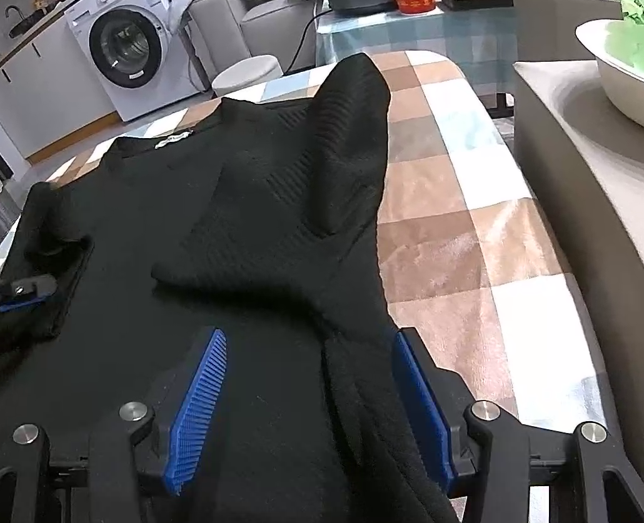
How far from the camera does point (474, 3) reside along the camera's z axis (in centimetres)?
81.6

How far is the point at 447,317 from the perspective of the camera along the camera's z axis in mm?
204

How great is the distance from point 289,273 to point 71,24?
2593 mm

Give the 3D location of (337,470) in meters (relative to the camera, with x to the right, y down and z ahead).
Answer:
(0.008, 0.094, 0.154)

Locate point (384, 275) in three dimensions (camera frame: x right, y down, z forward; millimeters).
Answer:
(39, 9, 236)

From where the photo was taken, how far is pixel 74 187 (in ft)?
1.64

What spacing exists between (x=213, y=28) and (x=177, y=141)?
153.2 cm

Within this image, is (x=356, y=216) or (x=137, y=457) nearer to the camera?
(x=137, y=457)

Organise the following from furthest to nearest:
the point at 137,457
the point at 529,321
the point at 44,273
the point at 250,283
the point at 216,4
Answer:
1. the point at 216,4
2. the point at 44,273
3. the point at 250,283
4. the point at 529,321
5. the point at 137,457

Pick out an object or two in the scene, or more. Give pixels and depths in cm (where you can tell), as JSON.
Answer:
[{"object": "grey counter", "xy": [635, 249]}, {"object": "white stool", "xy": [244, 74], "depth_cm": 151.9}, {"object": "checked blanket", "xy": [454, 243], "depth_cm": 23.5}, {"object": "washing machine", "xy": [122, 43], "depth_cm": 185.7}, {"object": "black knit sweater", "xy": [266, 212], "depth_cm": 30.3}]

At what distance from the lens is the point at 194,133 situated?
47.2 centimetres

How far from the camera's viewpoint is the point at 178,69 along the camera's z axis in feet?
6.47

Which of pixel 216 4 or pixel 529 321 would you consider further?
pixel 216 4

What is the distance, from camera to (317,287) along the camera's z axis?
0.704 ft

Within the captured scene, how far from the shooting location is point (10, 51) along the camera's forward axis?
1867mm

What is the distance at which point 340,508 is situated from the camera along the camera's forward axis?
0.14 m

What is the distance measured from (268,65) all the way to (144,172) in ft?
4.25

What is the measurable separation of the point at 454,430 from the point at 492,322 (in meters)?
0.13
